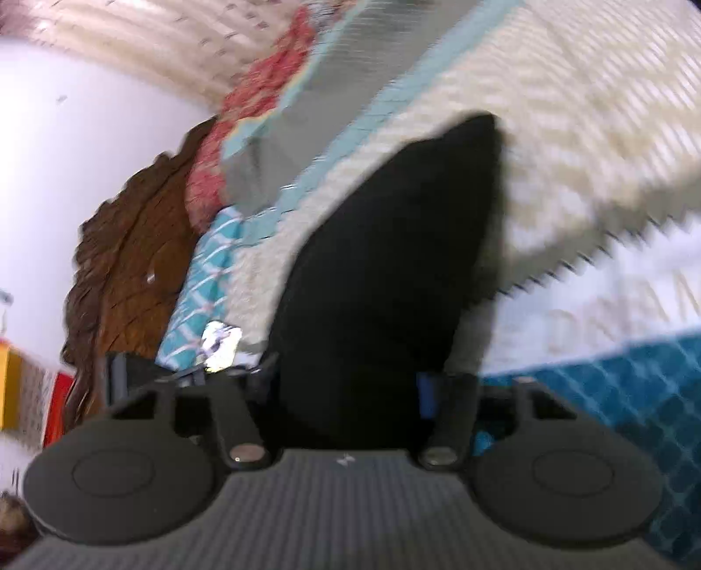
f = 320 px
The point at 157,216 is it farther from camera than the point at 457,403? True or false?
True
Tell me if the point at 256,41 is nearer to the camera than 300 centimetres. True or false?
True
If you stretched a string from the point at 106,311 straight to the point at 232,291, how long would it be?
56.2 centimetres
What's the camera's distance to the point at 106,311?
93.7 centimetres
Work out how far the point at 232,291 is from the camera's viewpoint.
84.1 centimetres
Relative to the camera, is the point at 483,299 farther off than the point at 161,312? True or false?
False
